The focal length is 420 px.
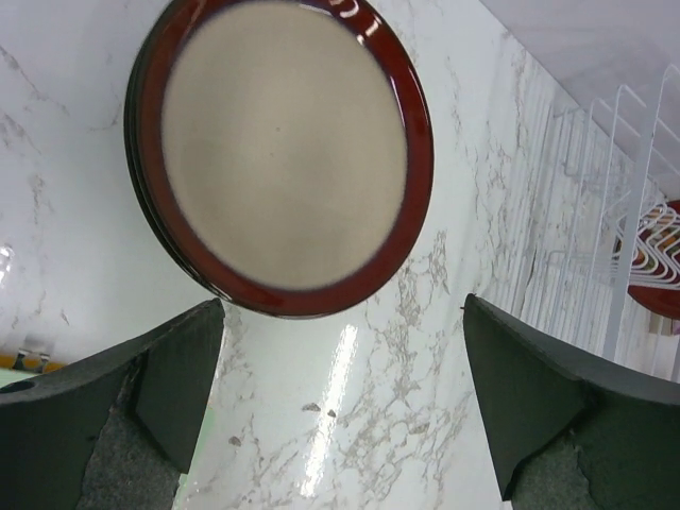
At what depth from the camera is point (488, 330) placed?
0.401ft

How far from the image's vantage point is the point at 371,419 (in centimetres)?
35.7

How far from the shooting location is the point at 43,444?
6.2 centimetres

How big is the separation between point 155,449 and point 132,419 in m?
0.01

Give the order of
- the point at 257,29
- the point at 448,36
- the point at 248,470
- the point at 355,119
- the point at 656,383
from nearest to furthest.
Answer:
the point at 656,383 → the point at 257,29 → the point at 355,119 → the point at 248,470 → the point at 448,36

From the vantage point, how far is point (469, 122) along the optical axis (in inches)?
15.62

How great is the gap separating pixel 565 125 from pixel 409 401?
14.52 inches

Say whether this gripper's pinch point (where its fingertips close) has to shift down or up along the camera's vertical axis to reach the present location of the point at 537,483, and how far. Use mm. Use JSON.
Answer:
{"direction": "down", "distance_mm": 32}

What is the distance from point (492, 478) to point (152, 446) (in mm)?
472

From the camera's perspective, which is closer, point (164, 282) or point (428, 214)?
point (164, 282)

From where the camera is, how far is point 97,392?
7.5cm

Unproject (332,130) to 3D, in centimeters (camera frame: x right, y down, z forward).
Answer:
(-0.9, -8.0, 26.5)

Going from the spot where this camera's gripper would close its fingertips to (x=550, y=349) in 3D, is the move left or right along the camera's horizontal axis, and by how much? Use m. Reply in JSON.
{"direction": "right", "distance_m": 0.049}

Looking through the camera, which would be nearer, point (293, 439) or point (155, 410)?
point (155, 410)

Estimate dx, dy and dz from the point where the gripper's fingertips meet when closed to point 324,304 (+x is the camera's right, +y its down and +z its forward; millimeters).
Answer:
(-12, 11, 113)

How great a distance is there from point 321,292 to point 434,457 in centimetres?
24.7

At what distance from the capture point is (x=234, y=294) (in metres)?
0.22

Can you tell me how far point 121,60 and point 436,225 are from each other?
0.27 meters

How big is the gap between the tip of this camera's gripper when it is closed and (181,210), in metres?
0.11

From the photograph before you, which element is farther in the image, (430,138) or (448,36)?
(448,36)

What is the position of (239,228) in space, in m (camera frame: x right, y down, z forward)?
(-0.059, -0.015, 0.230)

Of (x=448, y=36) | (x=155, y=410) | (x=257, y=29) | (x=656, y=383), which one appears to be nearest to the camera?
(x=656, y=383)

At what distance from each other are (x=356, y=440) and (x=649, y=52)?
1.490 feet

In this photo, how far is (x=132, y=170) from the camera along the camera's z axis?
7.75 inches

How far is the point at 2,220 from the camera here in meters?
0.21

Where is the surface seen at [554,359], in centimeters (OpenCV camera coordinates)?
(4.5, 2.2, 8.8)

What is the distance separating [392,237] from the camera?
0.30 metres
